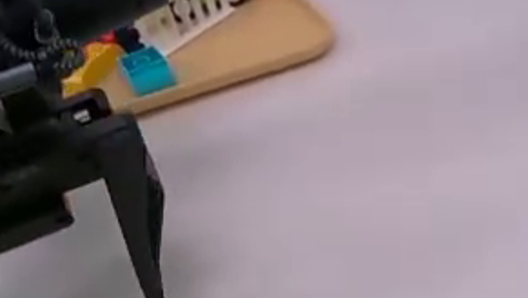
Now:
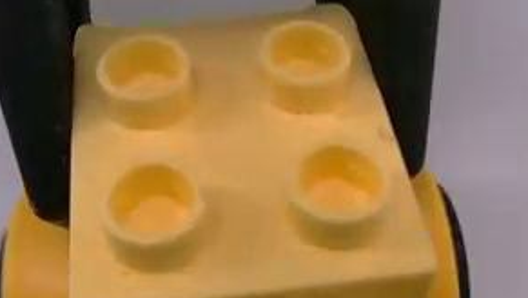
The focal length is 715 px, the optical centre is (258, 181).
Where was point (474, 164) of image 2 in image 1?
out of view
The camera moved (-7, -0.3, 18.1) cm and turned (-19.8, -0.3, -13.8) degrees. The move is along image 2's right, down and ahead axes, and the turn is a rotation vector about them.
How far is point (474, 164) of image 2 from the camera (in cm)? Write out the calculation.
In image 1: out of view, so can't triangulate
Depth by eye ≈ 13.4 cm
